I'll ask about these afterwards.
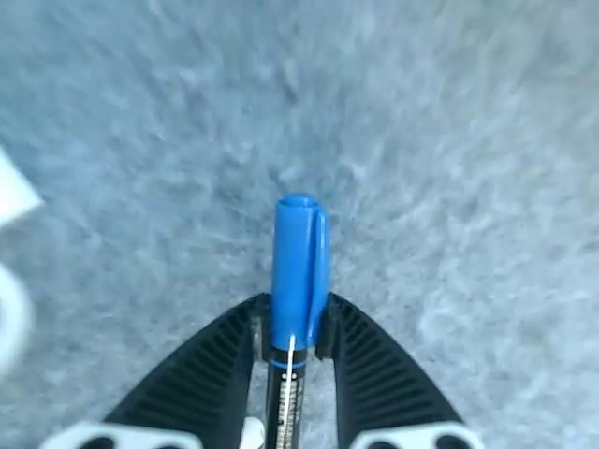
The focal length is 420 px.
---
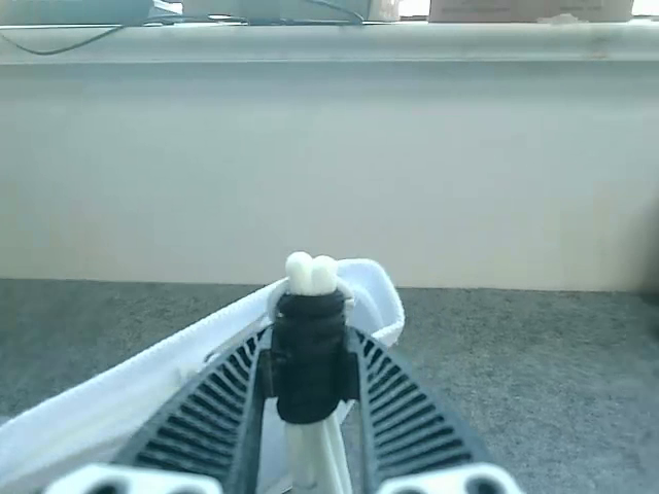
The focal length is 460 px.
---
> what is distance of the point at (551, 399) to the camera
about 36.9 centimetres
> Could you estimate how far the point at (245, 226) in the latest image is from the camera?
about 51.5 centimetres
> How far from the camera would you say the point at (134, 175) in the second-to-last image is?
about 12.9 centimetres
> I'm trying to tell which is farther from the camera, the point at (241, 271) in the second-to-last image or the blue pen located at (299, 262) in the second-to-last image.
the point at (241, 271) in the second-to-last image
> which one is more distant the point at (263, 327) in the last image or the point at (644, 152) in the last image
the point at (644, 152) in the last image
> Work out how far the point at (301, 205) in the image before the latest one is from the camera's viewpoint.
about 11.3 centimetres
